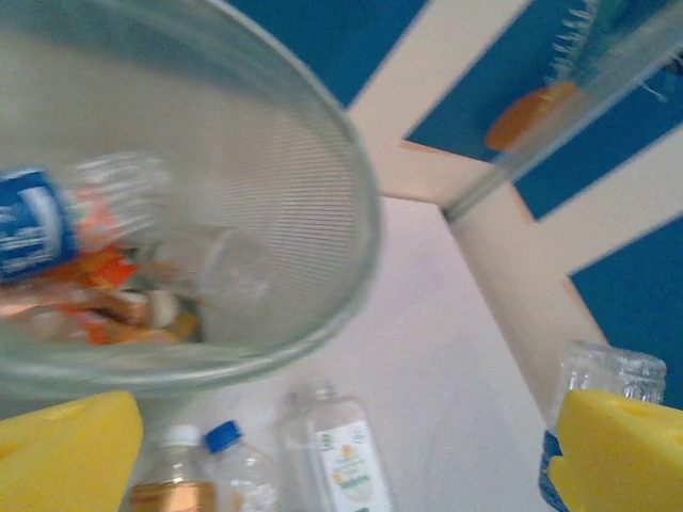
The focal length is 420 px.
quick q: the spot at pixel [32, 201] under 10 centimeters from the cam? nope
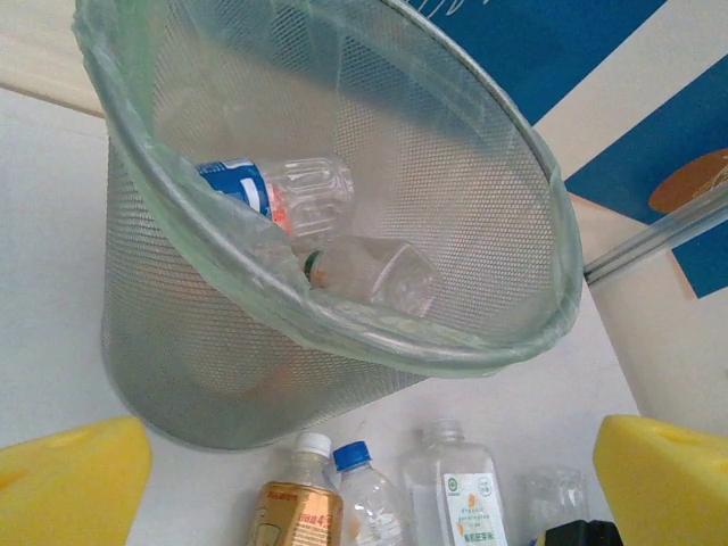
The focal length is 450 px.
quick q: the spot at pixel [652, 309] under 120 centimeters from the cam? yep
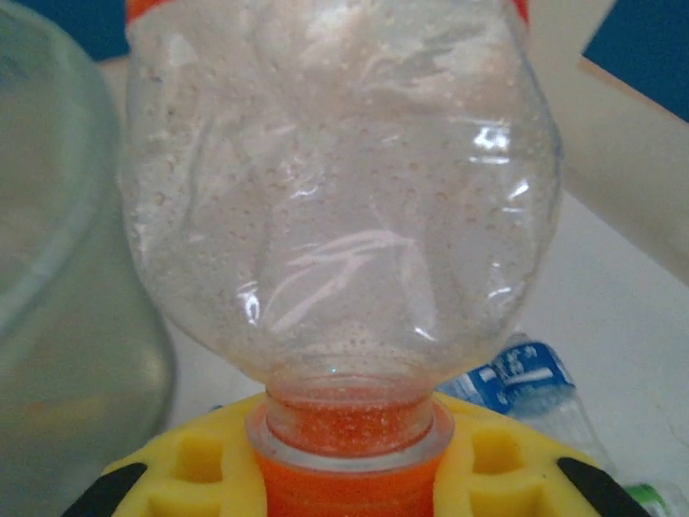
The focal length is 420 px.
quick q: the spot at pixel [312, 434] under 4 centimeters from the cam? nope
